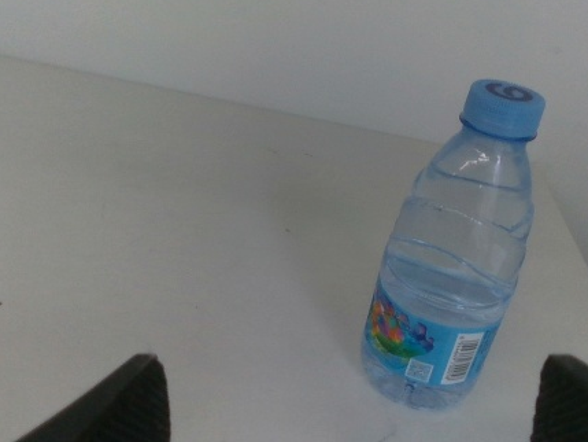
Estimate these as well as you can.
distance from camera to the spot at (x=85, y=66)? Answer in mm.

637 mm from the camera.

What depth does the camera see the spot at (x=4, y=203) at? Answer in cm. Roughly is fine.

The spot at (x=4, y=203) sits about 41 cm away.

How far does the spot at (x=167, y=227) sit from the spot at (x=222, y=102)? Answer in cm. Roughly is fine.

Roughly 23 cm in a straight line.

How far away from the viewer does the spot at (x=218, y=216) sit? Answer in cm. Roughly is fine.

44 cm from the camera.

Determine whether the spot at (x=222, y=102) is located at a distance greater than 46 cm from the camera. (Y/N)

Y

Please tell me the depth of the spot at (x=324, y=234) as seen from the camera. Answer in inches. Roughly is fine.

I'd estimate 18 in.

